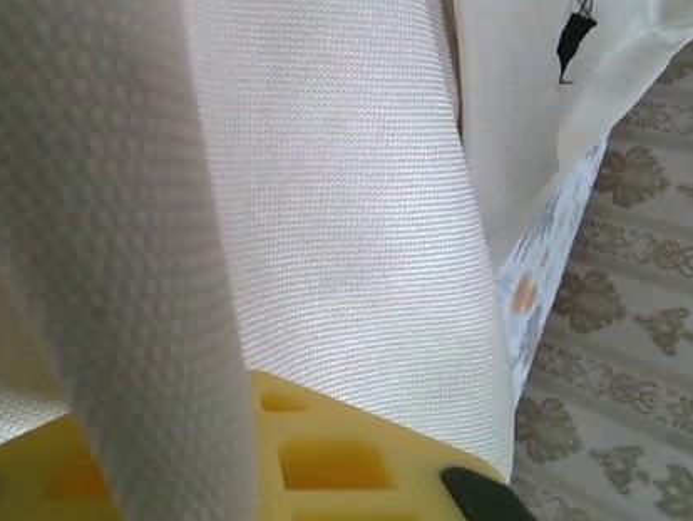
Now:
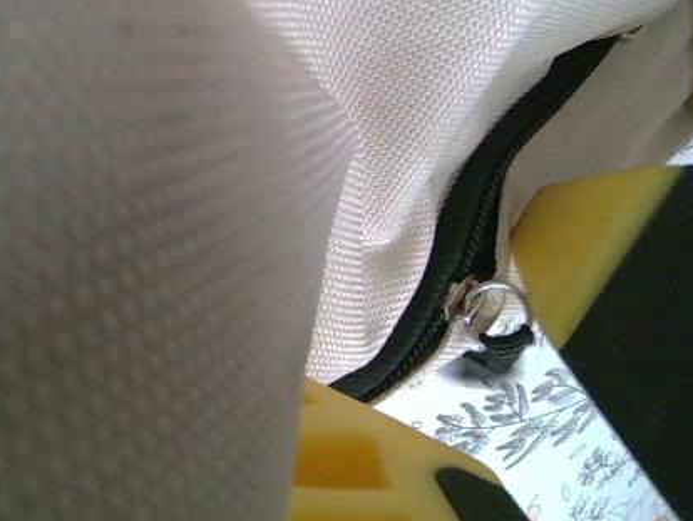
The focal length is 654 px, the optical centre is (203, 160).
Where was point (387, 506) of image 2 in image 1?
on the gripper
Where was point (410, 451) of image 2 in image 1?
on the gripper
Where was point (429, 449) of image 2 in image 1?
on the gripper
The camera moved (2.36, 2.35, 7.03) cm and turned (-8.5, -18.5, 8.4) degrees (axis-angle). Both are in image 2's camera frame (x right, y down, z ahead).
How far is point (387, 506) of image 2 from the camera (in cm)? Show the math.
Match in image 1: it moves with the camera, so can't triangulate
Depth by eye ≈ 5.9 cm
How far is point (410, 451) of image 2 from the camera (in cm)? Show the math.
Match in image 1: it moves with the camera, so can't triangulate
Depth by eye ≈ 6.9 cm
